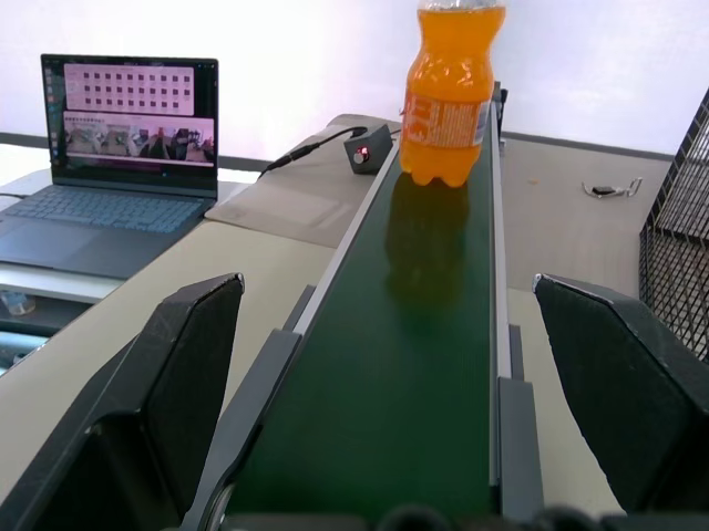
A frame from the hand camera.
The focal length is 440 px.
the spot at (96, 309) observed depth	0.33 meters.
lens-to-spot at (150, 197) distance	0.71 meters.
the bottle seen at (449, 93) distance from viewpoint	0.29 meters.
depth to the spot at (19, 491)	0.05 meters.
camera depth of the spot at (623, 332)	0.07 meters.
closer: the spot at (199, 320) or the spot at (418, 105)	The spot at (199, 320).
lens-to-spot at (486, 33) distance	0.28 meters.
